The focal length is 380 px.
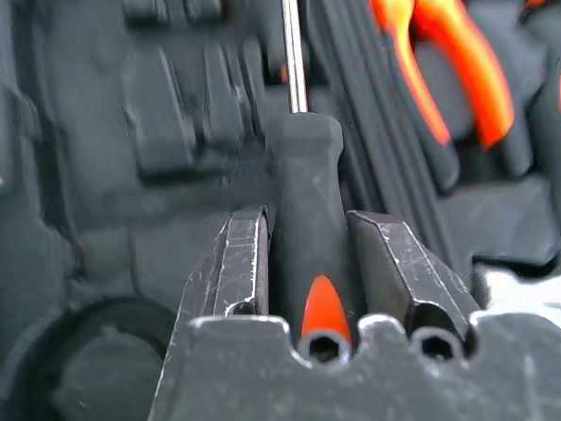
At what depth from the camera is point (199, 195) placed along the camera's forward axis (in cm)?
13.7

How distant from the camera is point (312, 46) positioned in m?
0.158

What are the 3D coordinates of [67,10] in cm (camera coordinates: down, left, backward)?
(-8.7, 9.3, -16.3)

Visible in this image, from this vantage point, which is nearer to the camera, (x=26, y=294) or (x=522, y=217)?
(x=26, y=294)

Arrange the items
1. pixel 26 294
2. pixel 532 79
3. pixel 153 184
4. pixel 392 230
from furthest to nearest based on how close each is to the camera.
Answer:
pixel 532 79, pixel 153 184, pixel 26 294, pixel 392 230

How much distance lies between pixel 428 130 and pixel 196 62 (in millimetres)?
97

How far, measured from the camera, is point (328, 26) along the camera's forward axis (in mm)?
155

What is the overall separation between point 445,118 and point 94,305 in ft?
0.504

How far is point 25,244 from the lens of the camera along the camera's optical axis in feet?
0.384

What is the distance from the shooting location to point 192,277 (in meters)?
0.068

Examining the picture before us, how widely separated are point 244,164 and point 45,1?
4.64 inches

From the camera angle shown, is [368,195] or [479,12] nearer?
[368,195]

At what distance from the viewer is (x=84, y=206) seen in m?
0.132

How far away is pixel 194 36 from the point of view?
158 mm

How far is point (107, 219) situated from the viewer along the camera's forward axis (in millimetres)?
132

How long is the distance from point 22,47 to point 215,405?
16.3 centimetres

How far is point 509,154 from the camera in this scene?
0.506 feet

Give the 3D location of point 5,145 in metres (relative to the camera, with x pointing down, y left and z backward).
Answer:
(-0.021, 0.090, -0.123)

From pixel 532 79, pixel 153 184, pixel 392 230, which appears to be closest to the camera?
pixel 392 230

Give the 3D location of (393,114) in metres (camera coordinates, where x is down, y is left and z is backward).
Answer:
(-0.038, -0.044, -0.146)

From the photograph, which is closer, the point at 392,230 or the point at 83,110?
the point at 392,230

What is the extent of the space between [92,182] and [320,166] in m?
0.088

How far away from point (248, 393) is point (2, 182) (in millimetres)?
119
